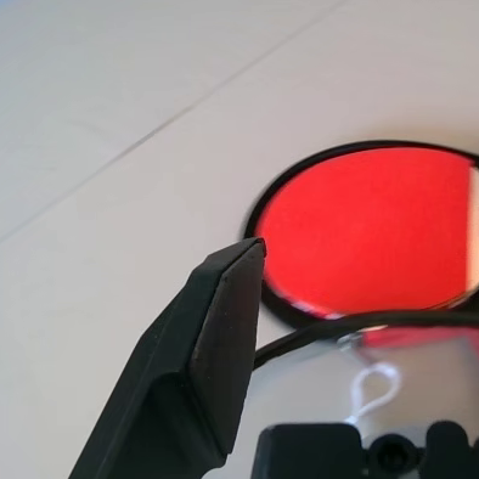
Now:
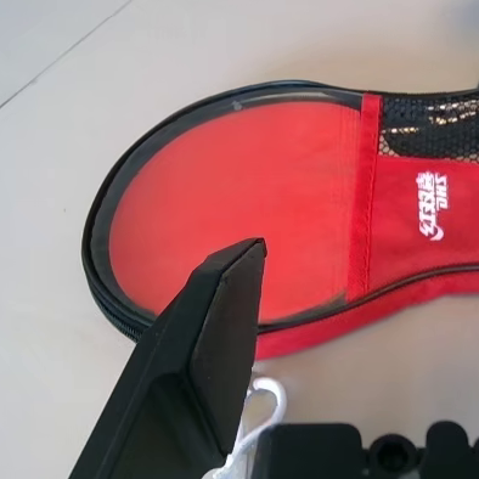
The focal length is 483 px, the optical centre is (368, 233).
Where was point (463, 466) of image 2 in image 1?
on the gripper
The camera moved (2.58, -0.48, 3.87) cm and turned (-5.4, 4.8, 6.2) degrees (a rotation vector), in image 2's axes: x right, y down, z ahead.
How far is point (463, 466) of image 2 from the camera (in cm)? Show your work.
In image 1: it moves with the camera, so can't triangulate
Depth by eye ≈ 6.1 cm
